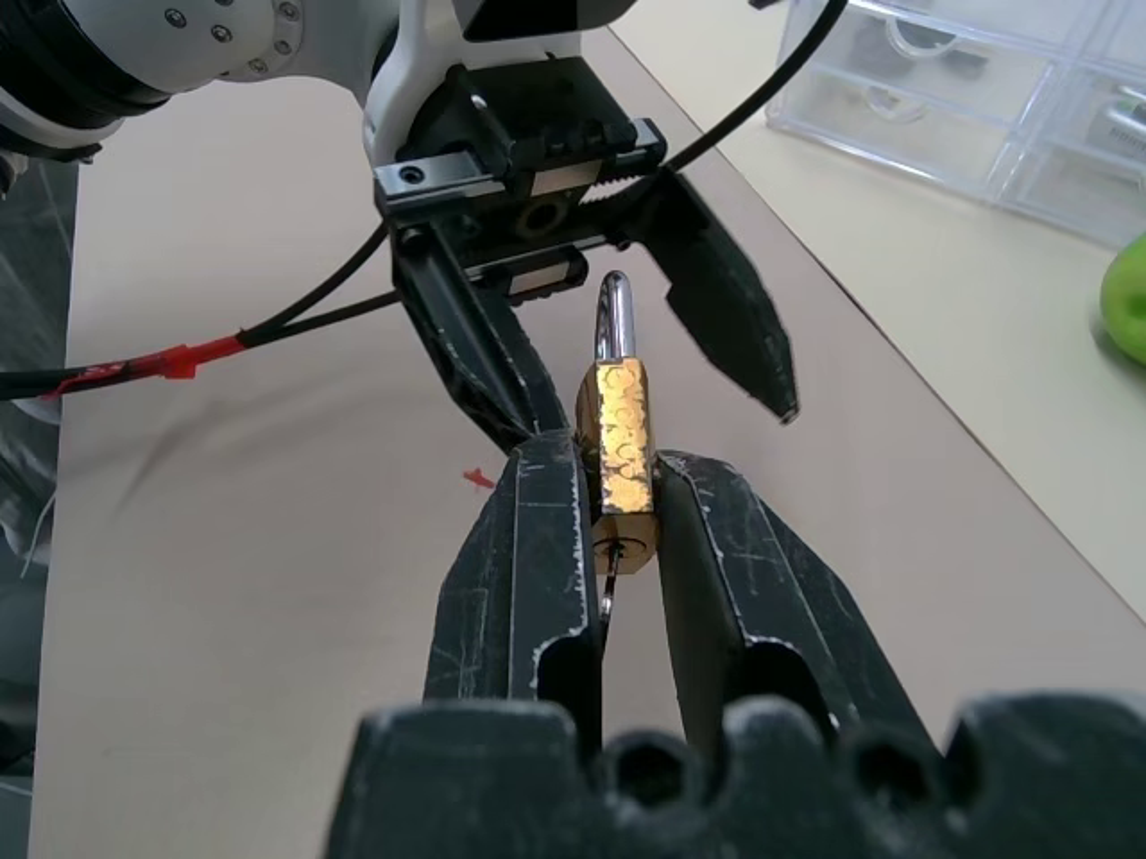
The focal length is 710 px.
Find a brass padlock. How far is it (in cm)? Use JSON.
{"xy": [618, 448], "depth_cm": 9.6}
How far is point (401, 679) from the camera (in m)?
0.227
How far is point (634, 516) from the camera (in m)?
0.090
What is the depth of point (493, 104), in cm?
17.1
